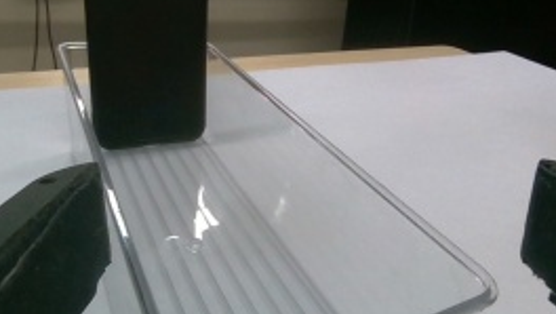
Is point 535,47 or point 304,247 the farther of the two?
point 535,47

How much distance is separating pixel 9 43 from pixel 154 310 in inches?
57.89

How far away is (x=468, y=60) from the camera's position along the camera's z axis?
0.645m

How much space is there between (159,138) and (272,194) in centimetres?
11.3

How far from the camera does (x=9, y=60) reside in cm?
133.7

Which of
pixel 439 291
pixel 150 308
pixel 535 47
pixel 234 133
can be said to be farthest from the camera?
pixel 535 47

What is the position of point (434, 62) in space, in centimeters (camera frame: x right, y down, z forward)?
(20.9, -12.7, 61.1)

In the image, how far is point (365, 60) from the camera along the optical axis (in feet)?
2.168

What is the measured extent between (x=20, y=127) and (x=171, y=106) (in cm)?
11.8

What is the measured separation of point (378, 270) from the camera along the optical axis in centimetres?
18.3

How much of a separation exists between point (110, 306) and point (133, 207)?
75 millimetres

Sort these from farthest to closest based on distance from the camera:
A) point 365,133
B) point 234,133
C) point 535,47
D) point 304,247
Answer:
point 535,47, point 365,133, point 234,133, point 304,247

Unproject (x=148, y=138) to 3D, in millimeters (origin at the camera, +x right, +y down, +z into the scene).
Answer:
(-92, -14, 324)

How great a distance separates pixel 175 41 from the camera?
303 mm

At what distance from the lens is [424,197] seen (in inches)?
12.56

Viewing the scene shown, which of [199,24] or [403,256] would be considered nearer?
[403,256]

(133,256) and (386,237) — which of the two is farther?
(386,237)

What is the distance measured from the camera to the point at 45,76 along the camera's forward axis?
1.535 feet

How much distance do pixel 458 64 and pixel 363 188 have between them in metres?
0.501

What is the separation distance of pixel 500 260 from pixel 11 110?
36.1 cm

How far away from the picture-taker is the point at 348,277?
0.204 meters

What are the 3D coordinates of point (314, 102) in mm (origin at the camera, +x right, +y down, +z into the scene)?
(36, -53, 443)

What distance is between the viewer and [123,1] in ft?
0.916
